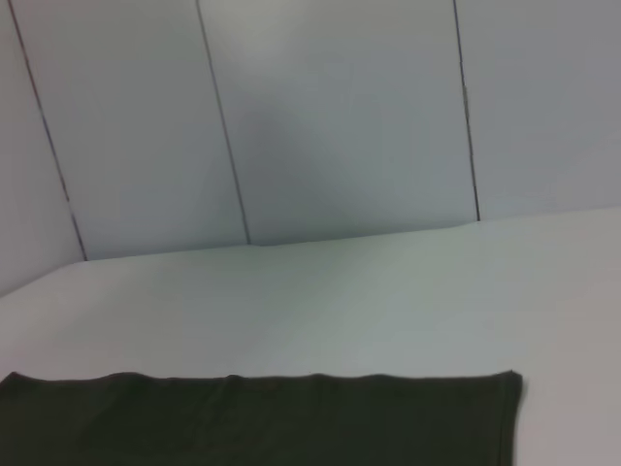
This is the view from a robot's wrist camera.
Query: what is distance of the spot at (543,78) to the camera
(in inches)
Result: The spot at (543,78) sits 31.1 inches from the camera.
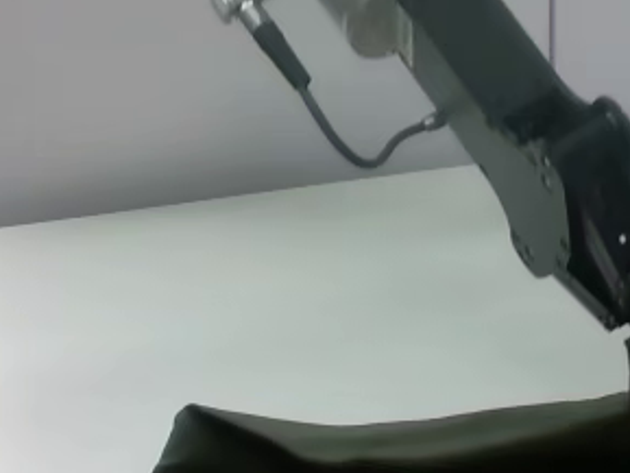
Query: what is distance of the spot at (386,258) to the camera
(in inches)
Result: The spot at (386,258) sits 28.5 inches from the camera.
